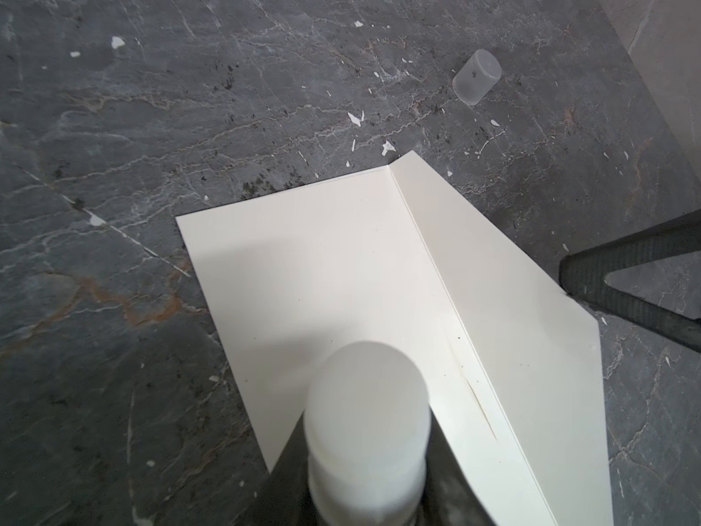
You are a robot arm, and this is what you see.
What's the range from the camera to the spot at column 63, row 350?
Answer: about 0.100 meters
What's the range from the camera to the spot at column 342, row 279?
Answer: about 0.139 meters
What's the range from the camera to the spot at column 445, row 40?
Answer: about 0.226 meters
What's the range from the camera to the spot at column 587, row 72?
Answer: about 0.321 meters
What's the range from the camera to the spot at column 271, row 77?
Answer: about 0.155 meters
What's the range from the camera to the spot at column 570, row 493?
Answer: about 0.155 meters
